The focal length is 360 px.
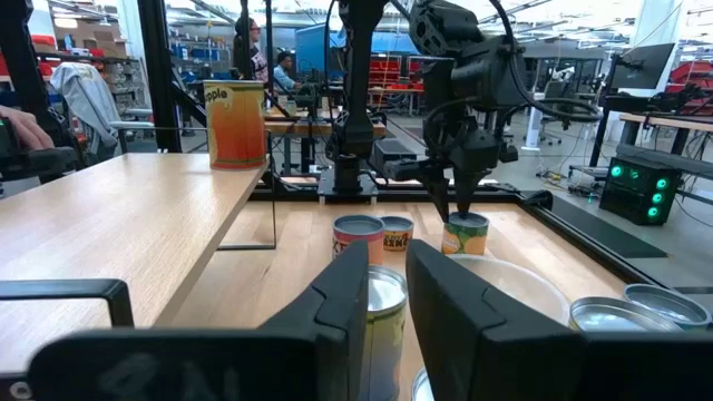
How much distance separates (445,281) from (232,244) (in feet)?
1.760

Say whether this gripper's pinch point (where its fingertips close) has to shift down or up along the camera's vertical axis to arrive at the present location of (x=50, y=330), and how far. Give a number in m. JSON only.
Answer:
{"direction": "down", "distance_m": 0.036}

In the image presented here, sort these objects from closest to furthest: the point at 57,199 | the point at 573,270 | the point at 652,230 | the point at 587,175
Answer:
the point at 57,199, the point at 573,270, the point at 652,230, the point at 587,175

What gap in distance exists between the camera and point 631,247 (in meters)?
2.674

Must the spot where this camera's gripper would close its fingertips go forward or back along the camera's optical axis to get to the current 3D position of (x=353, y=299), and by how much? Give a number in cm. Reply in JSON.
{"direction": "back", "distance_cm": 3.9}

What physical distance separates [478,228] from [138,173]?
427 millimetres

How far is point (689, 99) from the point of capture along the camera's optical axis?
310.3 cm

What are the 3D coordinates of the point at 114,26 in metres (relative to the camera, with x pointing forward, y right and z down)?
(3.829, -2.574, -1.865)

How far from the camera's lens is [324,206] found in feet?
2.428

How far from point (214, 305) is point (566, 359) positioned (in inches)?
17.07

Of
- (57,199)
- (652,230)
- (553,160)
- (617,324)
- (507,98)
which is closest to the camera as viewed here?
(617,324)

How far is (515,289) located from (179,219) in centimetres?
36.5

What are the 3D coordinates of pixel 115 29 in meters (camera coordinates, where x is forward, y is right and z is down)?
(3.833, -2.564, -1.831)

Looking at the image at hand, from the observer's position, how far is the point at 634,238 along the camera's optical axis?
111.32 inches

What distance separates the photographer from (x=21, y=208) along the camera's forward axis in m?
0.285

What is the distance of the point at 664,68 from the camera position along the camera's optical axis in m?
3.274

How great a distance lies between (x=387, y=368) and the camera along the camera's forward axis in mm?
267

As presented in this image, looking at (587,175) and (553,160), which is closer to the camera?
(587,175)

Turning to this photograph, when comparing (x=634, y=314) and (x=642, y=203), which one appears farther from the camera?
(x=642, y=203)

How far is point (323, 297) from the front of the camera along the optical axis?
0.228 ft

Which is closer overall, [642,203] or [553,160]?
[642,203]

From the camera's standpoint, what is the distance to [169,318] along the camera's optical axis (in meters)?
0.173

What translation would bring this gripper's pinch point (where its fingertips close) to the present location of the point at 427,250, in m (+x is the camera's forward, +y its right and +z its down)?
(-0.011, 0.009, -0.005)

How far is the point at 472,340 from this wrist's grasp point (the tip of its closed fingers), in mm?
46

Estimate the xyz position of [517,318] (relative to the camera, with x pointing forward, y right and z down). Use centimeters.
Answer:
(6.3, 2.8, 2.0)

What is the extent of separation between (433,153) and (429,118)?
1.85 inches

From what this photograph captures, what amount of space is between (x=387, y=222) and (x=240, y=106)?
27.6 cm
